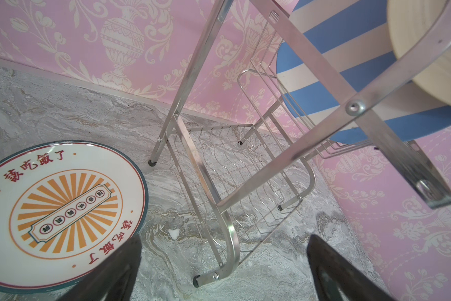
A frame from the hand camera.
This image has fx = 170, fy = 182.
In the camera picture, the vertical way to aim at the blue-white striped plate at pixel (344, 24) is up.
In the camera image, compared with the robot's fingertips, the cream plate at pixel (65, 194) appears higher.
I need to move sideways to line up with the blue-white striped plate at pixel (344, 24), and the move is 0.138 metres right.
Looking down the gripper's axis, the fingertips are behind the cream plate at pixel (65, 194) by 0.139 metres.
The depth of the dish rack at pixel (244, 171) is 0.528 metres.
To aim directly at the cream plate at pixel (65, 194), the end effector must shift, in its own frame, down.
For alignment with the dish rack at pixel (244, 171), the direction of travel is right.
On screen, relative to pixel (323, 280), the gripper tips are higher.
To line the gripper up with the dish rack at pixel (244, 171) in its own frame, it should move 0.061 metres right and 0.212 metres down.
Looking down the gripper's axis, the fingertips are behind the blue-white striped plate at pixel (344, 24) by 0.172 metres.
